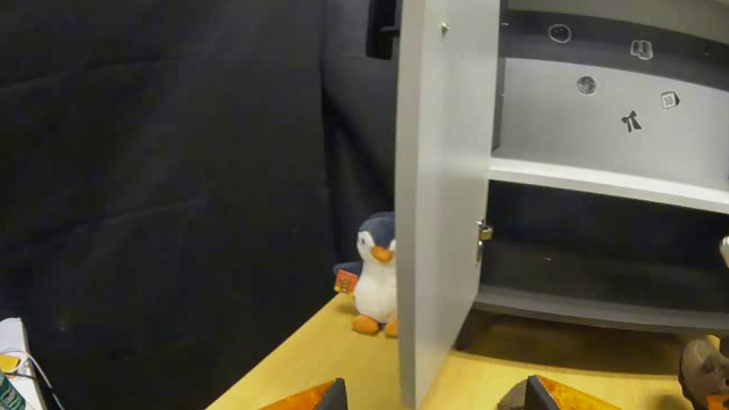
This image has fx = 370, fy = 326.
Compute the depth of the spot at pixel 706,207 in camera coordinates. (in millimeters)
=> 283
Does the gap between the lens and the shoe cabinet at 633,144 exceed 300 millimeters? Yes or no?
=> Yes
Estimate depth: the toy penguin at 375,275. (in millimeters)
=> 558
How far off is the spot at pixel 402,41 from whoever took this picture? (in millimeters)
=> 191
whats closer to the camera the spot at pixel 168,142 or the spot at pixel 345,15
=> spot at pixel 168,142
